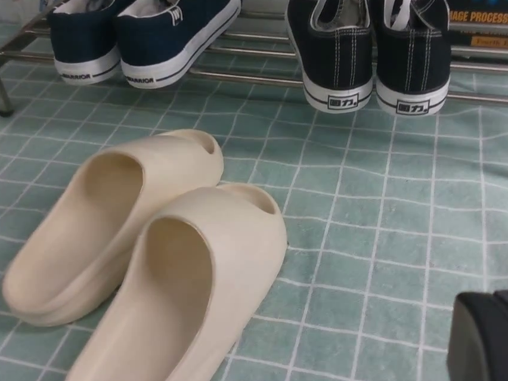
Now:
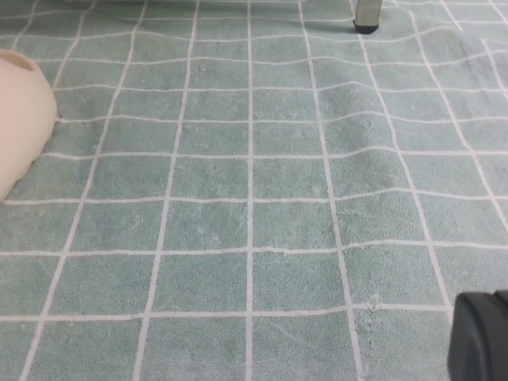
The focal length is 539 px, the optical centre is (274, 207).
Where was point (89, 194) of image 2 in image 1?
[306, 319]
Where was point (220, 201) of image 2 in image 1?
[399, 343]
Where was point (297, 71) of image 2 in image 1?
[470, 220]
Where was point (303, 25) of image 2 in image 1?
[481, 168]
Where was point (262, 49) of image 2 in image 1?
[443, 191]
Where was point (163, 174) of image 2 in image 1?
[358, 311]
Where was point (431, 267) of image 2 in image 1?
out of view
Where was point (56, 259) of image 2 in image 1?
[285, 371]
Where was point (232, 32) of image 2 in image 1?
[419, 171]
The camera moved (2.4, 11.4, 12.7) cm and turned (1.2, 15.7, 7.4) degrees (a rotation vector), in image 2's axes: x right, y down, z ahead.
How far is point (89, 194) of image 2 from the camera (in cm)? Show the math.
In image 1: (306, 319)
Lens distortion: small
Corrected for the turn = (306, 319) rotated by (-1.2, -15.7, -7.4) degrees = (172, 338)
Disparity in y = 338 − 194 = 144 px
Pixels from centre = 338 − 207 = 131 px
Depth = (focal length × move down − pixels from centre × move ahead) ÷ disparity = (539 × 11.4 − 131 × 12.7) ÷ 144 = (6144.6 − 1663.7) ÷ 144 = 4480.9 ÷ 144 = 31.1 cm
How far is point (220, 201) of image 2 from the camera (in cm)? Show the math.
In image 1: (399, 343)
Lens distortion: small
Corrected for the turn = (399, 343) rotated by (-1.2, -15.7, -7.4) degrees = (266, 344)
Disparity in y = 344 − 201 = 143 px
Pixels from centre = 344 − 207 = 137 px
Depth = (focal length × move down − pixels from centre × move ahead) ÷ disparity = (539 × 11.4 − 137 × 12.7) ÷ 143 = (6144.6 − 1739.9) ÷ 143 = 4404.7 ÷ 143 = 30.8 cm
